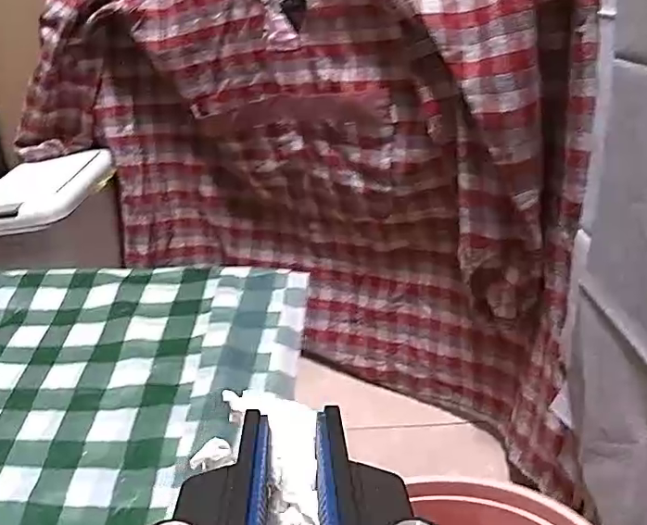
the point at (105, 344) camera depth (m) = 0.455
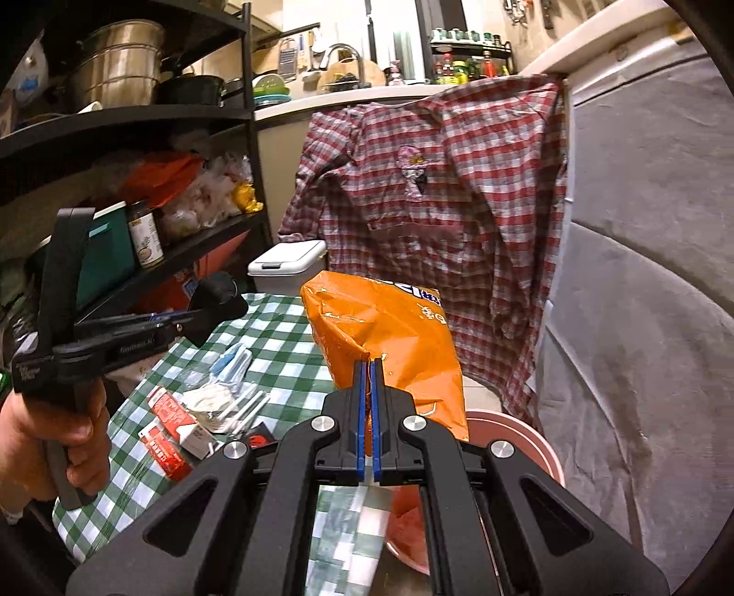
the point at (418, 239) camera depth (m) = 0.741
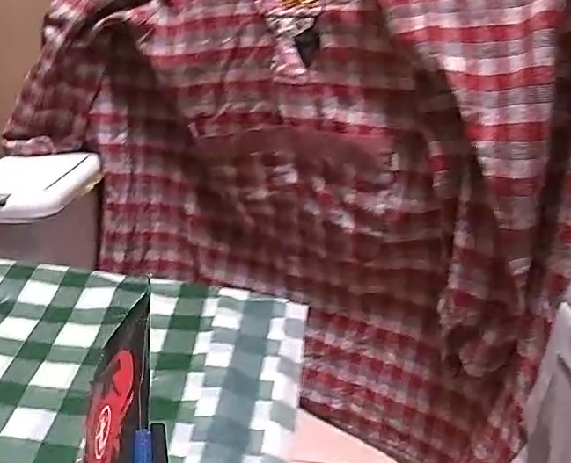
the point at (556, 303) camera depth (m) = 0.478
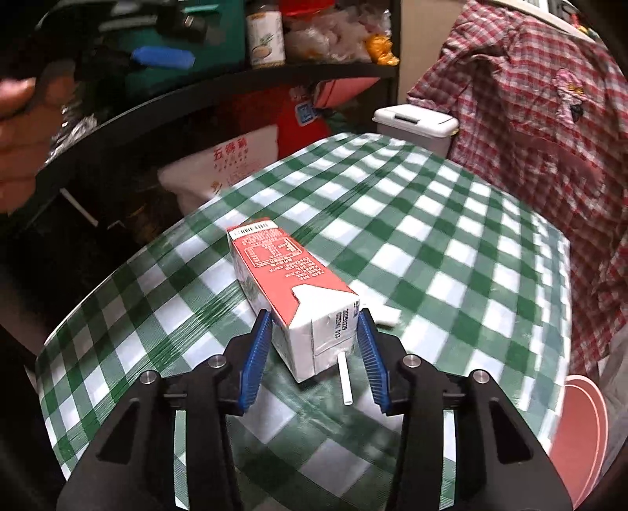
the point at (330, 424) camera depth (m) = 0.127
